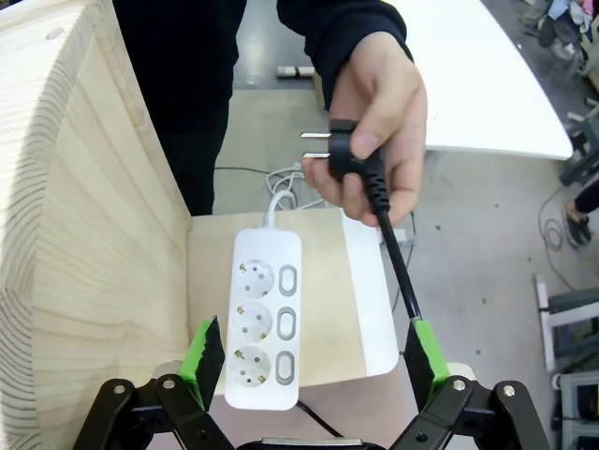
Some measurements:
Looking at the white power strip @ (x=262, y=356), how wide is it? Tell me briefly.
Something like 2.6 in.

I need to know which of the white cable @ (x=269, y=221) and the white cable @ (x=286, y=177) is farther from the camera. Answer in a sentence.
The white cable @ (x=286, y=177) is farther.

